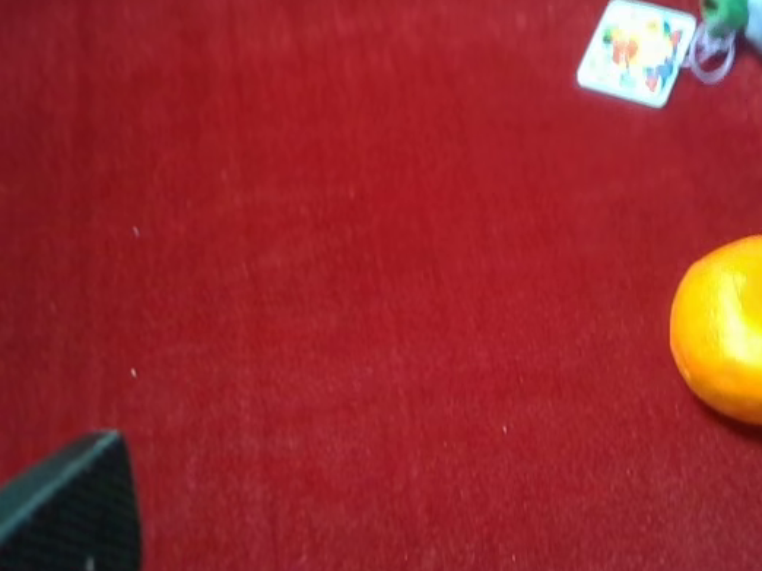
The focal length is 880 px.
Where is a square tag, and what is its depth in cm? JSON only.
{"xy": [637, 51], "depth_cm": 47.0}
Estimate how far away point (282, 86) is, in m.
0.462
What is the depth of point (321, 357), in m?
0.389
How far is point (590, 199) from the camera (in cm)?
42.6
